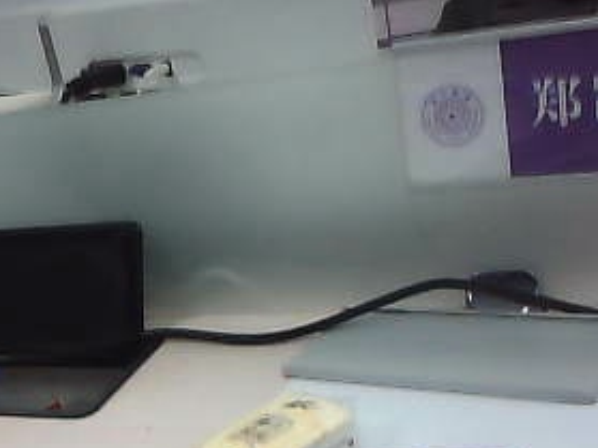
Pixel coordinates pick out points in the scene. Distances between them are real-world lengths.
The point at <376, 389> lies at a distance from the point at <339, 303> of about 121 mm.
The point at <513, 382> lies at a distance from the point at <416, 133> of about 163 mm.
The point at <31, 380> lies at a distance from the point at <151, 39> of about 313 mm.
The z-distance from the camera to the point at <339, 303> is 673 mm.
The depth of the point at <376, 389> is 559 mm.
The point at <151, 39> lies at roughly 813 mm from the camera.
From the viewpoint of this photo, the point at <31, 380> is 649 mm away.
